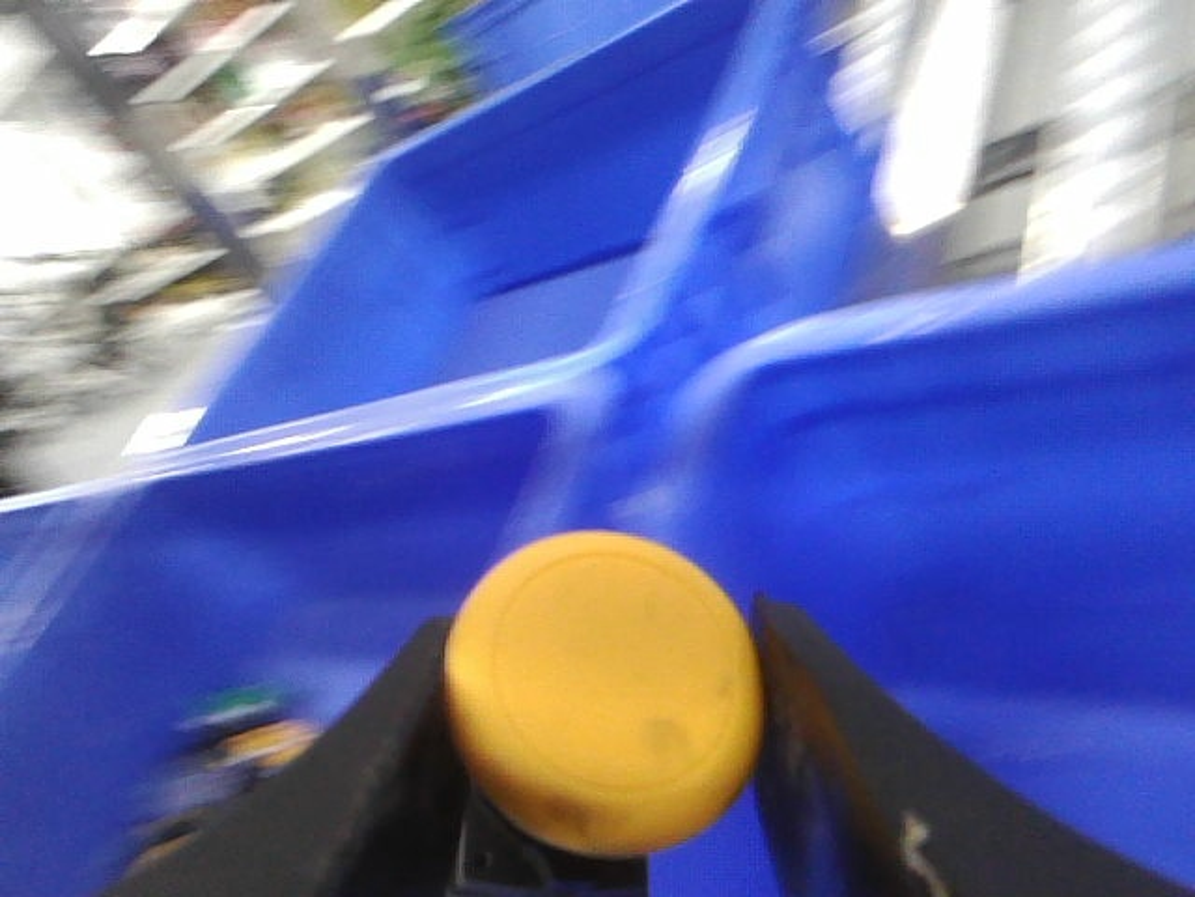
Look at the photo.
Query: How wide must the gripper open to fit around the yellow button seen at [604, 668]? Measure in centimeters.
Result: about 3.4cm
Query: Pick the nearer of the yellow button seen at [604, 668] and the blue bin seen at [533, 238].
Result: the yellow button
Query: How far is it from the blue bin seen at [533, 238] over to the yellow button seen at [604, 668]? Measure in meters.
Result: about 0.689m
